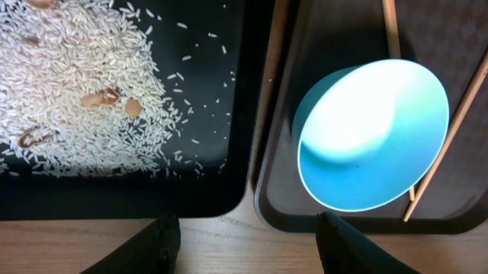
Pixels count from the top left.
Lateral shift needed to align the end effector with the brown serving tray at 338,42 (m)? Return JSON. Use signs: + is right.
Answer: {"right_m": 0.074}
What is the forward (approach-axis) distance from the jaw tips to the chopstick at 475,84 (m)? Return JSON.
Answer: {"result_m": 0.157}
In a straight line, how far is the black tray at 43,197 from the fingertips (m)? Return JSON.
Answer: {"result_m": 0.170}
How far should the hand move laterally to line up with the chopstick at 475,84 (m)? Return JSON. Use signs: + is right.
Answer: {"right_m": 0.214}
